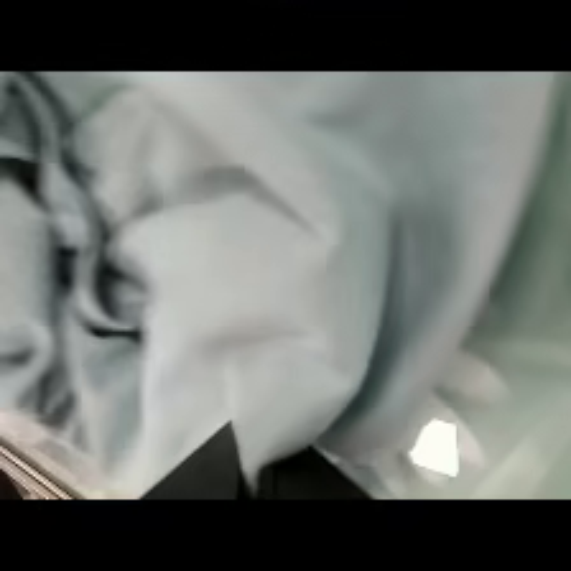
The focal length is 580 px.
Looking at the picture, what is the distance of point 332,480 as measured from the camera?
141 mm
